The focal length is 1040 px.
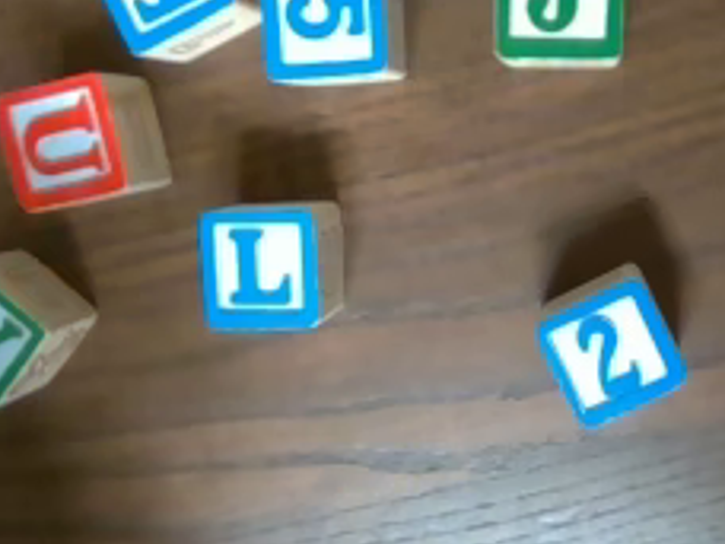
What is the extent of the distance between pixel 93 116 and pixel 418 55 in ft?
0.279

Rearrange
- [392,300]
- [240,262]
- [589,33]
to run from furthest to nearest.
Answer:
[392,300] > [240,262] > [589,33]

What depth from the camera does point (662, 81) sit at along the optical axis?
26.9cm

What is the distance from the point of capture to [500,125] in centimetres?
28.0

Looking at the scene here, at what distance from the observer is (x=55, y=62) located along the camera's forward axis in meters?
0.305

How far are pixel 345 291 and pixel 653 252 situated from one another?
8.6cm

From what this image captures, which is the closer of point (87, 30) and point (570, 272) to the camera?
point (570, 272)

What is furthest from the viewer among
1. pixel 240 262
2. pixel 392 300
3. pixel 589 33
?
pixel 392 300

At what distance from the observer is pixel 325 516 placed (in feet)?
1.003

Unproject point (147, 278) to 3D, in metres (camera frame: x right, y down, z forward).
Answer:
(-0.061, 0.002, 0.308)

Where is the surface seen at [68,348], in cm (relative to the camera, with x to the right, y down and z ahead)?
(-8.4, 2.3, 30.9)

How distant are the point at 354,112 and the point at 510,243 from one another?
5.5cm

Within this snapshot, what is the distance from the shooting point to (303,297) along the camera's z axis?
26.6 cm

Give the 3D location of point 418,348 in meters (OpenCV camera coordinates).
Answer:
(0.016, 0.022, 0.293)

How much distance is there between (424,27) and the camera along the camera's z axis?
0.281 meters

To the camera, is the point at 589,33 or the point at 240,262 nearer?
the point at 589,33

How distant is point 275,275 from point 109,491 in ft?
0.327

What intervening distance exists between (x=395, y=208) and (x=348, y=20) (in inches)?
2.22

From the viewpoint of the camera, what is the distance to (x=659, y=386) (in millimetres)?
249

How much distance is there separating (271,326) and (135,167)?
0.055m

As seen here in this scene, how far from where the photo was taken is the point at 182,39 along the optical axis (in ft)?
0.883

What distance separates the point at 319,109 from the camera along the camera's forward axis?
0.290 metres
